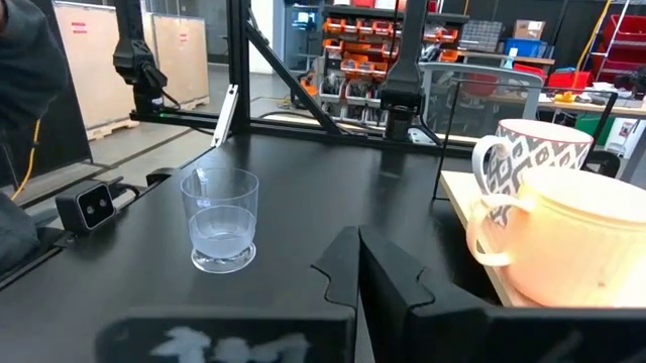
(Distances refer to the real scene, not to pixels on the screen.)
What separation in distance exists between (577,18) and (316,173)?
14.589ft

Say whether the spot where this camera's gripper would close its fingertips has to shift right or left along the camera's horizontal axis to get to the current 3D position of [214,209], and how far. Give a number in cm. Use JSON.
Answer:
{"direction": "left", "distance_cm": 11.2}

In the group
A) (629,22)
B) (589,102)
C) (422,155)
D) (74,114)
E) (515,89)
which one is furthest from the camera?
(629,22)

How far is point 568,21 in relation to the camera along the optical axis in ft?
11.66

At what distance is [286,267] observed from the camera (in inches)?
13.70

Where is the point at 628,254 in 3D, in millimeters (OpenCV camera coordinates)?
(196, 46, 209)

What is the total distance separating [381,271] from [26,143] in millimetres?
2918

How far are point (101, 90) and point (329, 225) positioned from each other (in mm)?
3414

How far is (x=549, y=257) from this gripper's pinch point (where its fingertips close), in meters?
0.20

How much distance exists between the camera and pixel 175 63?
3498 mm

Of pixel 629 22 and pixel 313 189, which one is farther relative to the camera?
pixel 629 22

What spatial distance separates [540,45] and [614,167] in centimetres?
369.2

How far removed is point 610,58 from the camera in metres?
3.56

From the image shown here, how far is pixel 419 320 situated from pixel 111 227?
421 mm

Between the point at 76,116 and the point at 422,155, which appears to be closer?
the point at 422,155

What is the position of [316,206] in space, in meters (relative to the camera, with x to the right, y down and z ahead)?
(-0.010, 0.033, 0.471)

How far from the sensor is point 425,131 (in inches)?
28.30

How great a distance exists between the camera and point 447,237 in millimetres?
424

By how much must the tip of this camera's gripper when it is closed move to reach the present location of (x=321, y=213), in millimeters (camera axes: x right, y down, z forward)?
(-14, 23, 345)

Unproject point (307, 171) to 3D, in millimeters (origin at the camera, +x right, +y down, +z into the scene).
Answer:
(-29, -20, 577)

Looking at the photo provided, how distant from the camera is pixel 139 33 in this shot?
718mm

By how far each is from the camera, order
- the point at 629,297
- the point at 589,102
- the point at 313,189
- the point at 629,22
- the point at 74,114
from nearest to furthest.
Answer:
the point at 629,297 → the point at 313,189 → the point at 589,102 → the point at 74,114 → the point at 629,22

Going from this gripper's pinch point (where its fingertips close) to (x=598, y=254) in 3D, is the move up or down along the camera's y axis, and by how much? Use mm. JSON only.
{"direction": "down", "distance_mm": 29}

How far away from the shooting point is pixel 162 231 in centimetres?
38.4

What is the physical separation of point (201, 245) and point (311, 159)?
1.141 feet

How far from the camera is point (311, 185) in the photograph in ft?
1.74

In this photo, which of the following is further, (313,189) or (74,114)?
(74,114)
